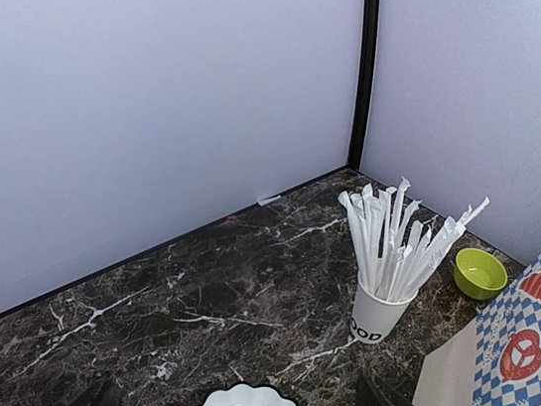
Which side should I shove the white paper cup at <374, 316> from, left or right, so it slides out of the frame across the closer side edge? Left
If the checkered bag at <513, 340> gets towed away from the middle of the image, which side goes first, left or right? Right
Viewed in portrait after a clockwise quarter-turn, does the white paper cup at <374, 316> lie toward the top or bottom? Bottom
